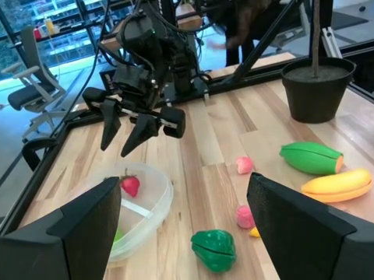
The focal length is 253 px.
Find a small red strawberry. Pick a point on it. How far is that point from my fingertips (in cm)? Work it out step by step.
Where the fingertips would meet: at (182, 187), depth ≈ 11.0 cm
Small red strawberry: at (131, 185), depth ≈ 44.2 cm
Ahead = object depth − fingertip depth = 44.2 − 11.0 = 33.2 cm
Right of the fingertips ≈ -5.9 cm
Down from the fingertips ≈ 5.5 cm
Straight-line distance = √(ahead² + right² + down²) = √(33.2² + (-5.9)² + 5.5²) = 34.2 cm
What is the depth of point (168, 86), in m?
0.796
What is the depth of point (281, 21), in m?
0.633
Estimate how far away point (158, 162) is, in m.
0.525
